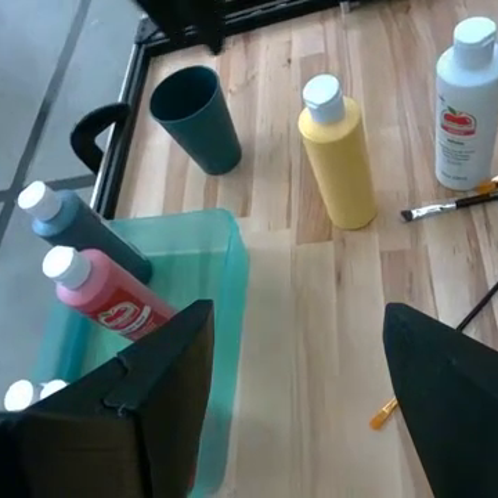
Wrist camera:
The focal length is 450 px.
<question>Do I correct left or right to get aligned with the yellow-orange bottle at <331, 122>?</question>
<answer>right</answer>
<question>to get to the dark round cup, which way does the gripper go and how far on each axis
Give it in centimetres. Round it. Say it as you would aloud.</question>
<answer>seven centimetres left / two centimetres up / thirty-eight centimetres forward</answer>
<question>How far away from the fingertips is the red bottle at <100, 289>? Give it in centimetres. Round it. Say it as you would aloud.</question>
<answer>twenty-seven centimetres</answer>
